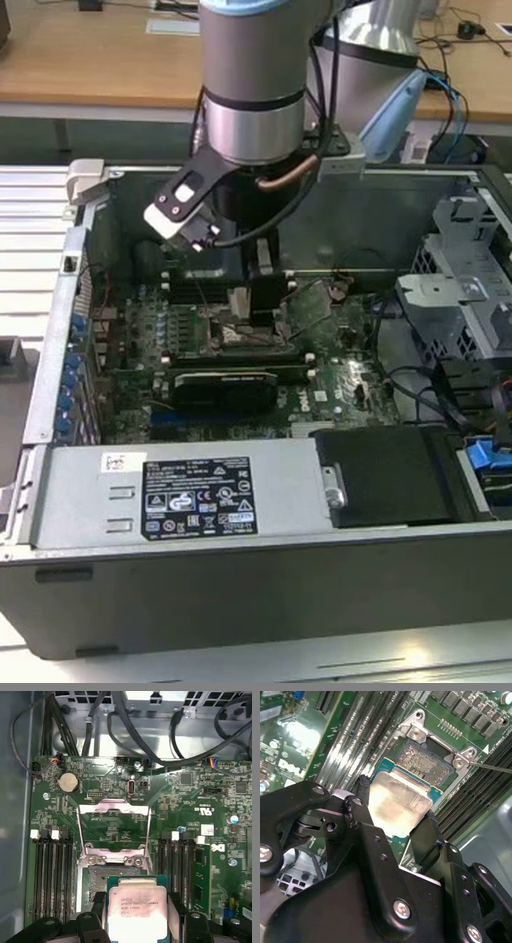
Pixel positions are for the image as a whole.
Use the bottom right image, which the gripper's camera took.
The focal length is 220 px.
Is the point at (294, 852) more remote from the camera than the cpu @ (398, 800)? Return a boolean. true
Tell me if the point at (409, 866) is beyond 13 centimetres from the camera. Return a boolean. true
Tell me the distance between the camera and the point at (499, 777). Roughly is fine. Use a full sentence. The photo places the point at (499, 777) at a depth of 19 centimetres.
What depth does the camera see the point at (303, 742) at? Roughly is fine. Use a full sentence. The z-distance from the camera to the point at (303, 742) is 18 centimetres.
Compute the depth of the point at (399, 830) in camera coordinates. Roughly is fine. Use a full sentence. The camera's distance to the point at (399, 830) comes out to 15 centimetres.
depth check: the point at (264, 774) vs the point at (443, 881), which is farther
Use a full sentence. Comparing the point at (443, 881) and the point at (264, 774), the more distant object is the point at (264, 774).
